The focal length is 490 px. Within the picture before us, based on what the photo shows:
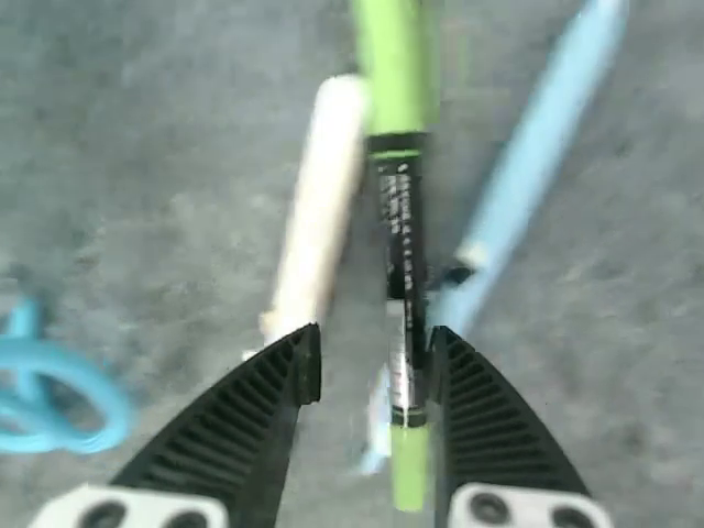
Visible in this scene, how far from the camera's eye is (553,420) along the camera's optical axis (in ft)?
0.497

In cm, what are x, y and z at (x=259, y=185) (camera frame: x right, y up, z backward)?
(-2.8, 2.2, -13.6)

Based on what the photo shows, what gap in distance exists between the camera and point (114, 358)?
0.483 ft

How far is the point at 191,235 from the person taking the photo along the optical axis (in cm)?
13.9

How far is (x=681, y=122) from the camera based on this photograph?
5.20 inches

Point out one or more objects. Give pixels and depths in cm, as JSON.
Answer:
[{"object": "green pen", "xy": [396, 220], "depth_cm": 12.7}, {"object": "white pen", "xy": [320, 198], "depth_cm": 13.0}, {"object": "blue pen", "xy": [528, 165], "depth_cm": 12.8}]

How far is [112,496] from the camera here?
0.073 m

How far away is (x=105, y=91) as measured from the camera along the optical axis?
0.429 feet

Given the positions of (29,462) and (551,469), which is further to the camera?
(29,462)

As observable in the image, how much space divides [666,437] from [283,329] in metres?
0.121

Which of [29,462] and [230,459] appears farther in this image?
[29,462]

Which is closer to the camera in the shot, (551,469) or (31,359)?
(551,469)

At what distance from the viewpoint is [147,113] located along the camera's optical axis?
0.433 feet

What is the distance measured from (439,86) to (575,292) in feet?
0.227

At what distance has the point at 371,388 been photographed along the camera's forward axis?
150 millimetres

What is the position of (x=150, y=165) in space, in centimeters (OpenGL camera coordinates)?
(-5.7, 2.7, -13.5)

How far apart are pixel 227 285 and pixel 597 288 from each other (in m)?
0.106

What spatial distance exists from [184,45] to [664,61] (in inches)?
4.89
